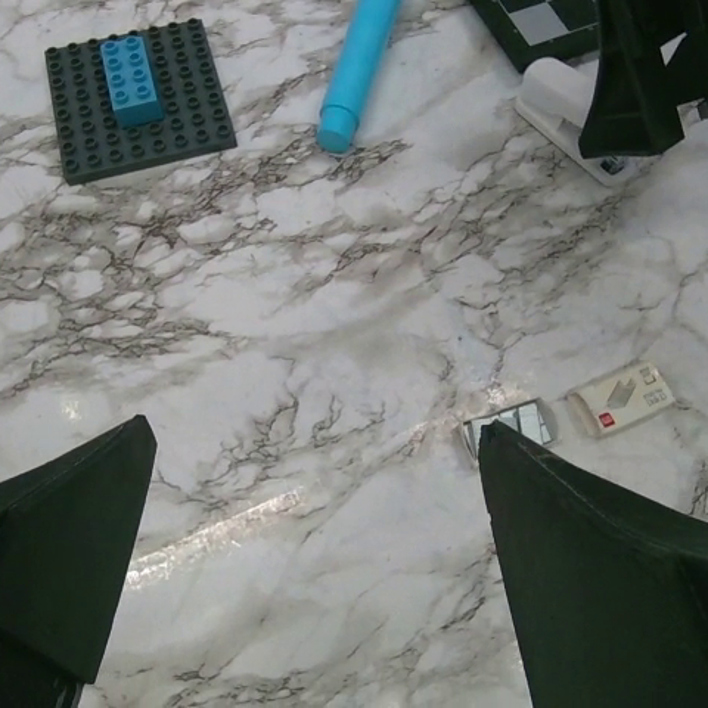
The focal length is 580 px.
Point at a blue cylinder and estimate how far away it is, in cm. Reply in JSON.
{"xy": [369, 30], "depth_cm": 43.4}
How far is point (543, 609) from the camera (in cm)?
10.4
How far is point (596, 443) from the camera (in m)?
0.361
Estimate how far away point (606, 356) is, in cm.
38.1
